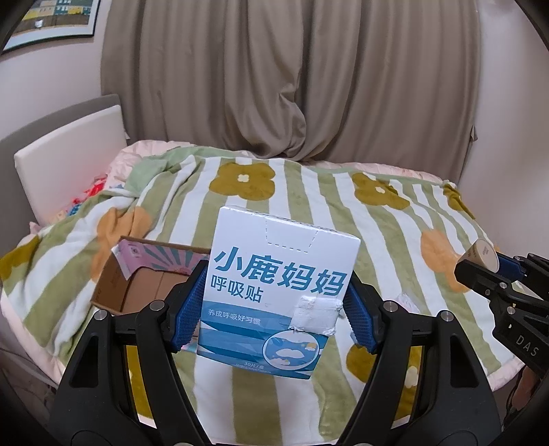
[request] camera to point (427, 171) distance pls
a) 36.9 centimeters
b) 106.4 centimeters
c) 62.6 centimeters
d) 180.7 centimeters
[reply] b
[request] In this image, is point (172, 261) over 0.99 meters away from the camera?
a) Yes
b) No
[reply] b
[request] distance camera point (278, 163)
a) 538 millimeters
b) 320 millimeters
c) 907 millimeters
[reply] c
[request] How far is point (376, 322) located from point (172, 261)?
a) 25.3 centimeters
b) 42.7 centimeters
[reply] b
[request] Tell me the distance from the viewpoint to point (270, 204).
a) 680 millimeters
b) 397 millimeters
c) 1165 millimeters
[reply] a
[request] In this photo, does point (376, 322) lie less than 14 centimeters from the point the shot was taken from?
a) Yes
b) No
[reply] a
